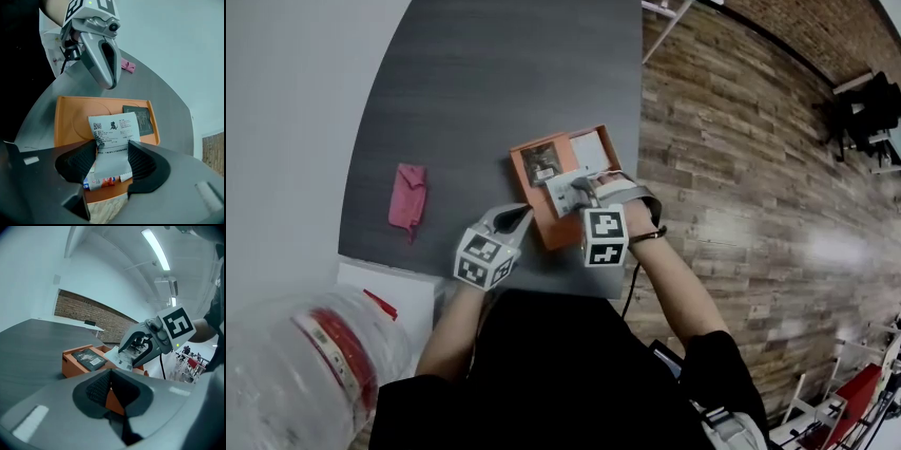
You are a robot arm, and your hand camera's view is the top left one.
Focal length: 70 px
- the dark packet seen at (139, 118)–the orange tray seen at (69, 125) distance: 16 centimeters.
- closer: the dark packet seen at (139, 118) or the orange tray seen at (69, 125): The orange tray.
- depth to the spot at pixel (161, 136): 29 centimeters.
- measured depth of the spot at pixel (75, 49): 11 centimeters.
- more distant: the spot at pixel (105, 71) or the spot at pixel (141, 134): The spot at pixel (141, 134).
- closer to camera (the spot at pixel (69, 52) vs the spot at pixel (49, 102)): The spot at pixel (69, 52).
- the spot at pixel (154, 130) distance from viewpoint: 18 centimeters.
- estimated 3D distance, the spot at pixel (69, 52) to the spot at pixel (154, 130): 30 centimeters.
